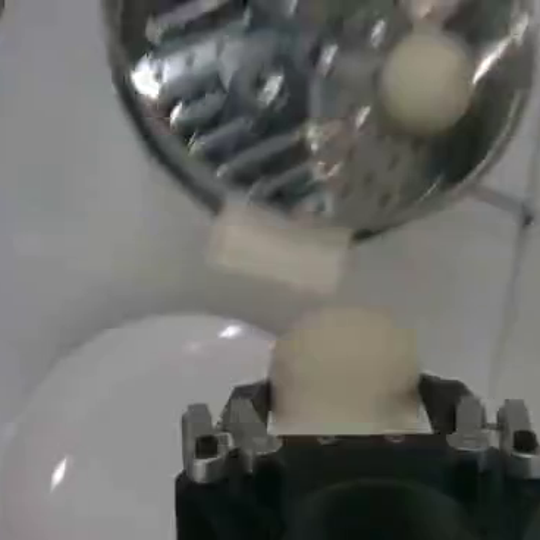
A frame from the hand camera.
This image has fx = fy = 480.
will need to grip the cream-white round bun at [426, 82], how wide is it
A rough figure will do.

0.08m.

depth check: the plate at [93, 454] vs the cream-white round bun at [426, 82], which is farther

The plate.

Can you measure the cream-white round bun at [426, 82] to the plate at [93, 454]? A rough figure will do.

0.43m.

